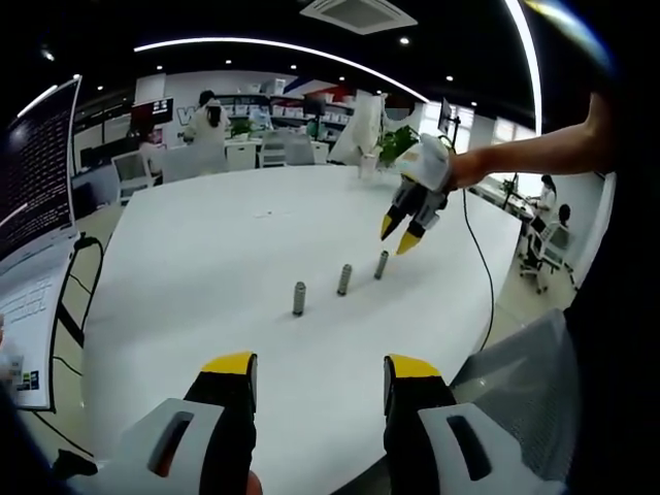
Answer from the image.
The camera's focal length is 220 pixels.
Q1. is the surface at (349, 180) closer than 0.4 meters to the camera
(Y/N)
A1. N

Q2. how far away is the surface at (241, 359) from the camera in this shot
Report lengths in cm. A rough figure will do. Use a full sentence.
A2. From the viewpoint of this photo, the surface at (241, 359) is 9 centimeters away.

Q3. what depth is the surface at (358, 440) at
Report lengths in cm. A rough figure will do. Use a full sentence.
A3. The camera sees the surface at (358, 440) at a depth of 17 centimeters.

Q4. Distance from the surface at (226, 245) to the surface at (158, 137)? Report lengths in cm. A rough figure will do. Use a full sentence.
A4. From the surface at (158, 137) to the surface at (226, 245) it is 319 centimeters.

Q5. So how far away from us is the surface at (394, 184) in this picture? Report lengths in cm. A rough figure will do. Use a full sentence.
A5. Along the camera's viewing axis, the surface at (394, 184) is 117 centimeters out.

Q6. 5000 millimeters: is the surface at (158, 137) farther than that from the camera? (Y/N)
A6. N

